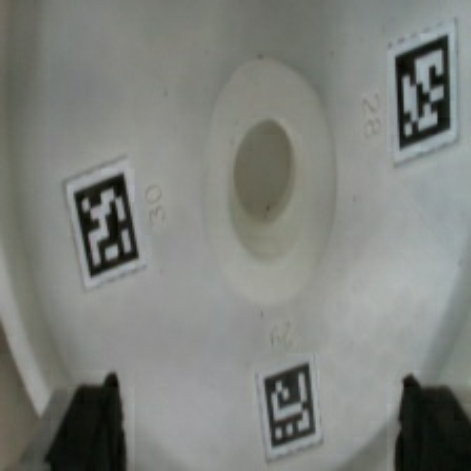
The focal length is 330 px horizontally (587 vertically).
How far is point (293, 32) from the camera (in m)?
0.122
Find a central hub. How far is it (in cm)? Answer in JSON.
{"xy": [263, 179], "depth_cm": 13.0}
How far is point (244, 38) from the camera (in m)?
0.122
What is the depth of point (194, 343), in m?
0.141
